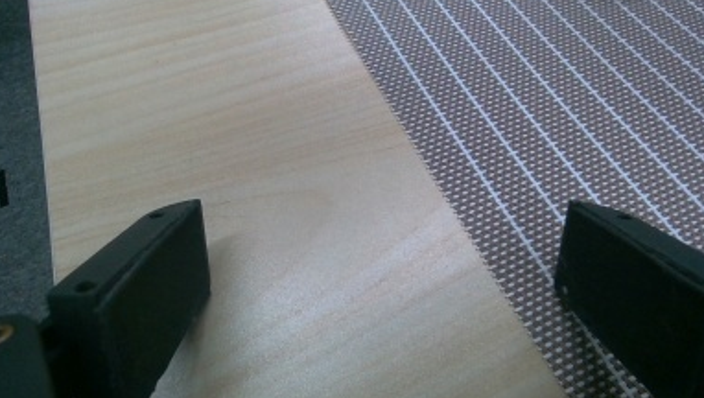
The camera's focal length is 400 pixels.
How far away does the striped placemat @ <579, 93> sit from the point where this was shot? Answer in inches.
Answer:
Somewhere near 5.2 in.
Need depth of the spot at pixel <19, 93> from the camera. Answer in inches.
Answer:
About 37.2 in from the camera.
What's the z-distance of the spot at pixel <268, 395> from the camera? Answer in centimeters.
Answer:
Depth: 8.9 cm.
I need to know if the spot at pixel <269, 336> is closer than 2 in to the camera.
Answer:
no
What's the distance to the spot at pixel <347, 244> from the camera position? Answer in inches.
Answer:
Somewhere near 4.2 in.
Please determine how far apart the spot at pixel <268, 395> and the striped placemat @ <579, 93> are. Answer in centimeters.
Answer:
Just about 12.9 cm.
